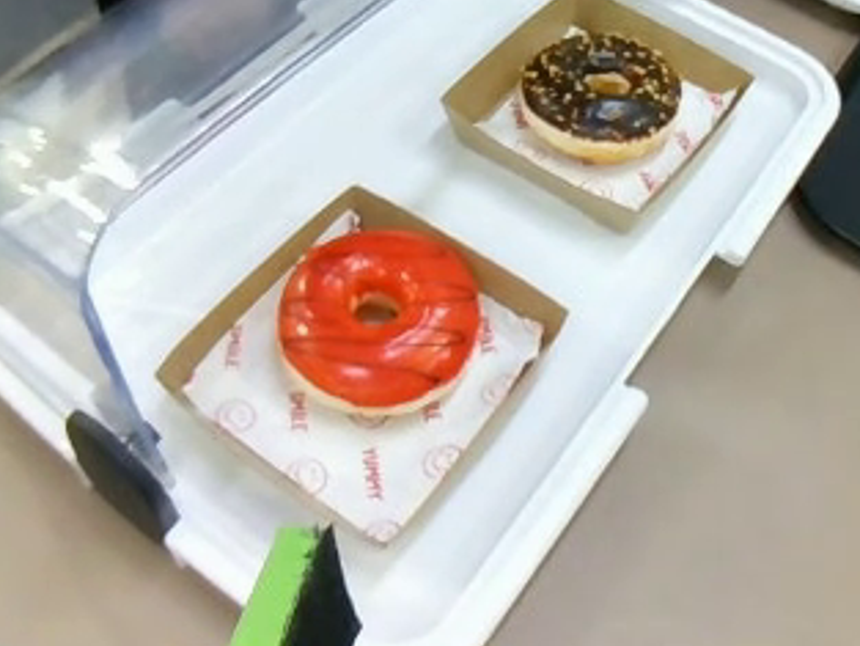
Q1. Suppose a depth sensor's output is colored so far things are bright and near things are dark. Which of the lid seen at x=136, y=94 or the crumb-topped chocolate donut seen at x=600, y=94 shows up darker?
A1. the lid

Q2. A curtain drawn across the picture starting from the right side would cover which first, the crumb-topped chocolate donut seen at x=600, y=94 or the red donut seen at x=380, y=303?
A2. the crumb-topped chocolate donut

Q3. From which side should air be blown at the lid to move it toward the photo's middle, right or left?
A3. left

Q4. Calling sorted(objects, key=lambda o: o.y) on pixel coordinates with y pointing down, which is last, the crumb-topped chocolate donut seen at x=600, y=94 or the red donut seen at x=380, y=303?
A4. the red donut

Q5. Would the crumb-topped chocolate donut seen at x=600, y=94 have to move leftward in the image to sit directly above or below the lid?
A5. yes

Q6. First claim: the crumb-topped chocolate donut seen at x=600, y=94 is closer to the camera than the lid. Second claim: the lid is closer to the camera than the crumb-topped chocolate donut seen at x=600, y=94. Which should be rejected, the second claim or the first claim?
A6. the first claim

